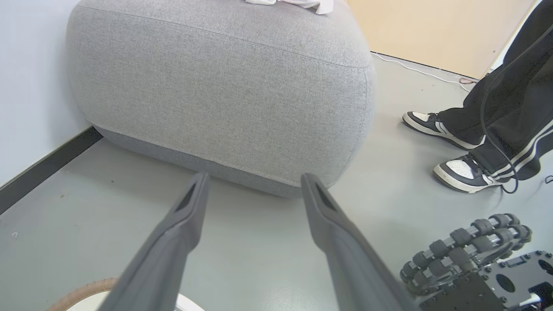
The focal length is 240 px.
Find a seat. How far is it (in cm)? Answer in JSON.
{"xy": [222, 77], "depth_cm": 32.8}
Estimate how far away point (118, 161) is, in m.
0.528
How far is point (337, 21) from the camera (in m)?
0.389
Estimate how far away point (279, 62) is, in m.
0.311
